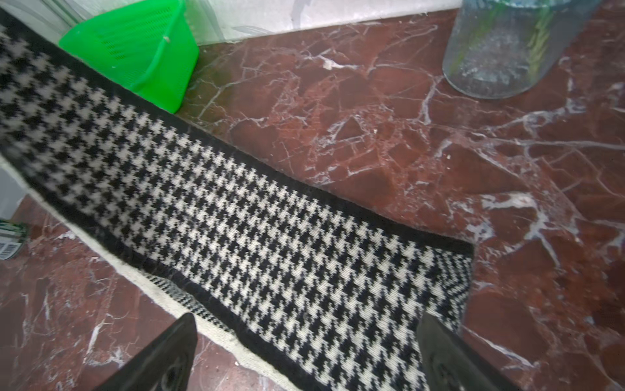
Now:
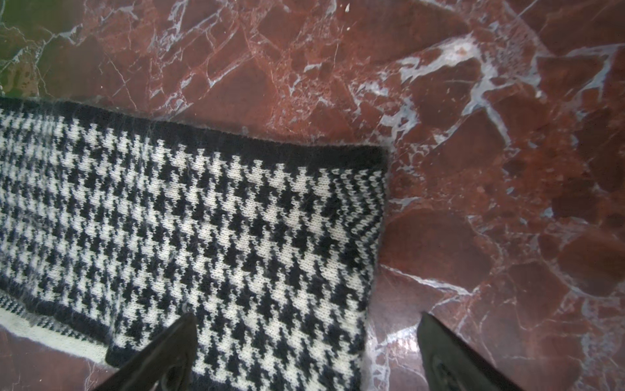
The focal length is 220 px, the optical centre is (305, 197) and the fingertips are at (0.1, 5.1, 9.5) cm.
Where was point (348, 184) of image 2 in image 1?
[448, 261]
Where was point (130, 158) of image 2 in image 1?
[285, 203]
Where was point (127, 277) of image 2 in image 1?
[264, 282]
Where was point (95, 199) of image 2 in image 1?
[251, 221]
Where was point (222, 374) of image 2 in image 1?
[325, 377]
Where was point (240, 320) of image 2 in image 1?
[348, 337]
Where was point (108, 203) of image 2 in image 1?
[261, 227]
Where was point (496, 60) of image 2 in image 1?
[547, 212]
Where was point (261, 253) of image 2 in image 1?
[373, 291]
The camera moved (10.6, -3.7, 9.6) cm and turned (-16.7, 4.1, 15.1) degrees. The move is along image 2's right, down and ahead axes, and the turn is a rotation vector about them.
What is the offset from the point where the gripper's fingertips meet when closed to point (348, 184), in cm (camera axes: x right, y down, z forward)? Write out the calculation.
Match in image 1: (448, 261)
Lens distortion: small
With the camera's turn undone = (448, 261) rotated by (16.7, -4.1, -15.1) degrees = (427, 160)
Disparity in x = 427 − 348 = 79 px
Pixels from centre = 427 − 305 = 122 px
Depth = (focal length × move right − pixels from centre × move ahead) ÷ disparity = (220 × 10.6 − 122 × 9.6) ÷ 79 = (2332 − 1171.2) ÷ 79 = 1160.8 ÷ 79 = 14.7 cm
Right of the camera = (x − centre x) × depth ÷ focal length = (348 − 305) × 14.7 ÷ 220 = 2.9 cm
Down from the camera = (y − centre y) × depth ÷ focal length = (184 − 197) × 14.7 ÷ 220 = -0.9 cm
Offset = (right, down, depth) − fingertips = (2.9, -0.9, 14.7) − (0.1, 5.1, 9.5) = (2.8, -6.0, 5.2) cm
Would closing now pinch that exact spot? no
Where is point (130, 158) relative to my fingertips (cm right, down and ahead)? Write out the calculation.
Match in image 1: (285, 203)
Lens distortion: small
With the camera's turn undone = (285, 203) rotated by (16.7, -4.1, -15.1) degrees = (262, 145)
Disparity in x = 262 − 130 = 132 px
Pixels from centre = 262 − 305 = -43 px
Depth = (focal length × move right − pixels from centre × move ahead) ÷ disparity = (220 × 10.6 − (-43) × 9.6) ÷ 132 = (2332 − (-412.8)) ÷ 132 = 2744.8 ÷ 132 = 20.8 cm
Right of the camera ≈ -16.6 cm
Down from the camera ≈ -3.4 cm
Offset = (right, down, depth) − fingertips = (-16.6, -3.4, 20.8) − (0.1, 5.1, 9.5) = (-16.7, -8.5, 11.3) cm
Would closing now pinch that exact spot? no
